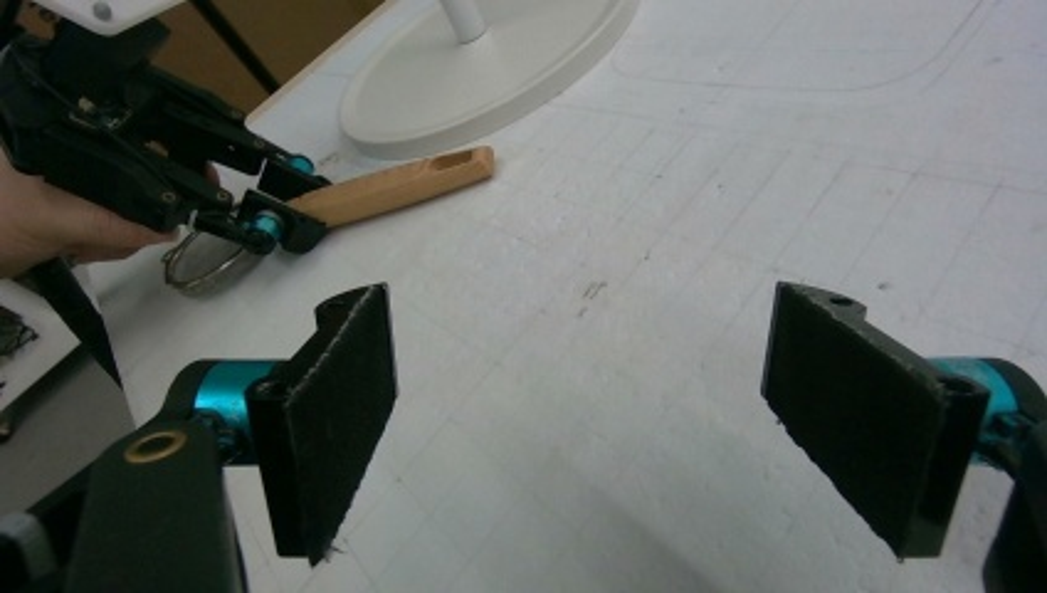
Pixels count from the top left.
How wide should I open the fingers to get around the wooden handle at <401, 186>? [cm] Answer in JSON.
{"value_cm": 2.0}
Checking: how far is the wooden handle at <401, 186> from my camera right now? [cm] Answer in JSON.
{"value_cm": 26.1}
